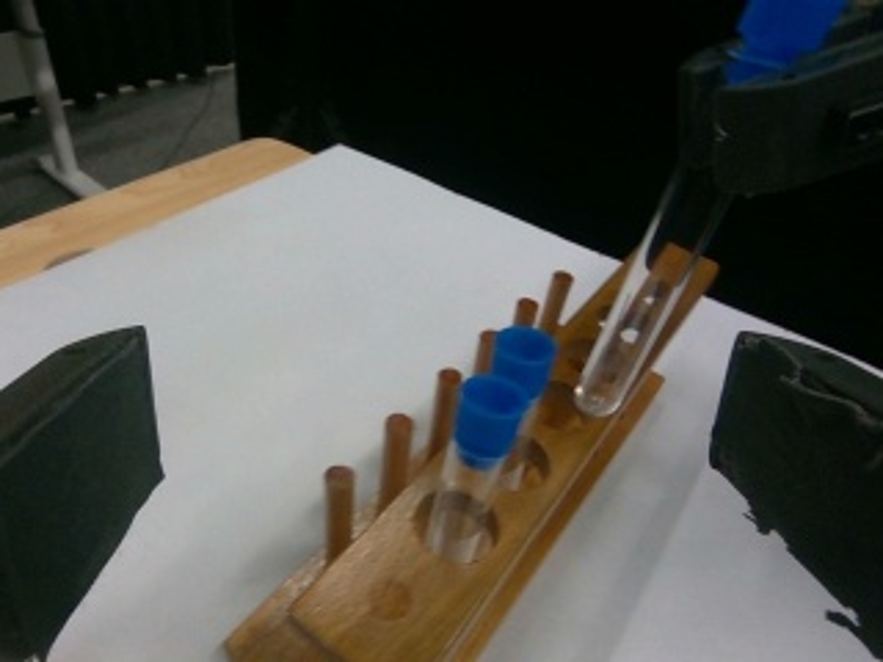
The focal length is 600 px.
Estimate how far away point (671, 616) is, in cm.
23.4
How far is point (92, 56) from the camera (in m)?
2.032
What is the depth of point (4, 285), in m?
0.387
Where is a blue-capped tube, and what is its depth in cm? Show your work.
Pixel: (492, 401)
Endpoints: (452, 561), (498, 376)
Size in the image = sqrt((498 - 452)**2 + (561 - 376)**2) = 191 px
True size ~ 5.1 cm
Depth = focal length * true size / size in the image = 600 * 5.1 / 191 = 16.0 cm
